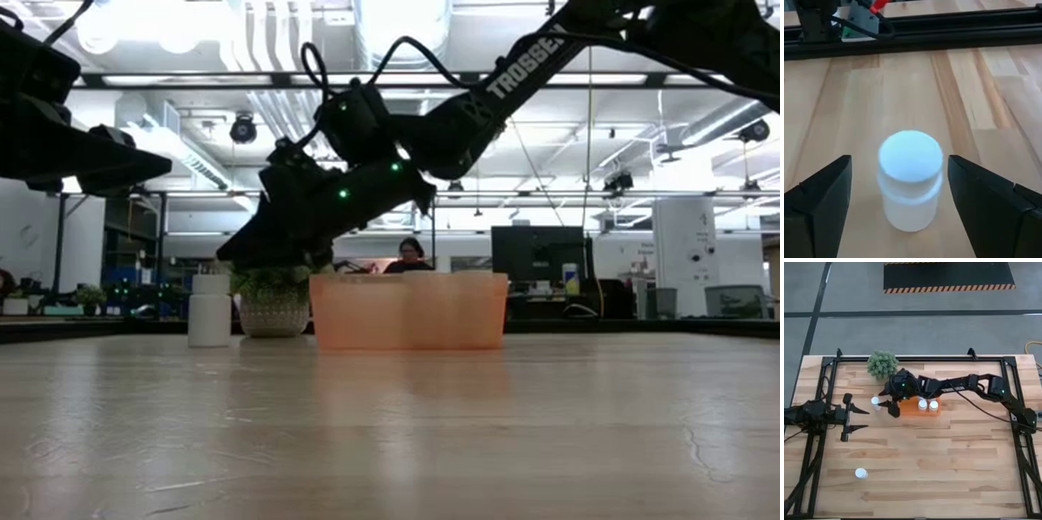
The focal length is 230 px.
alignment offset from the tool axis to the white pill bottle at (909, 180) (mm; count right and up as positive): 4, -11
end effector approach offset of the white pill bottle at (909, 180) (mm): 7
